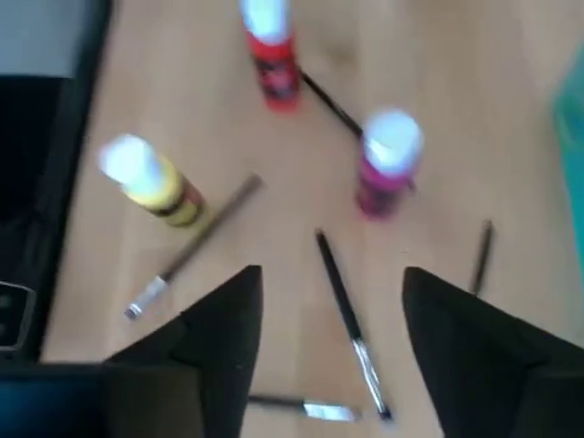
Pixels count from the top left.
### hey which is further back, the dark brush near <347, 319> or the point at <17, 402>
the dark brush near <347, 319>

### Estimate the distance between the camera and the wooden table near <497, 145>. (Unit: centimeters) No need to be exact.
30 cm

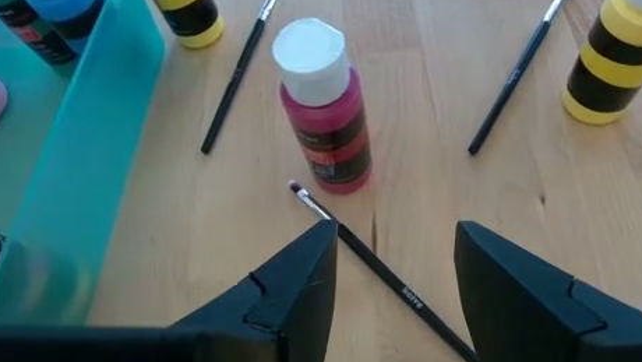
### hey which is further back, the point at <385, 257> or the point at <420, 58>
the point at <420, 58>

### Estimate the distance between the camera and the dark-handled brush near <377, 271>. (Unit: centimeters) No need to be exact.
22 cm

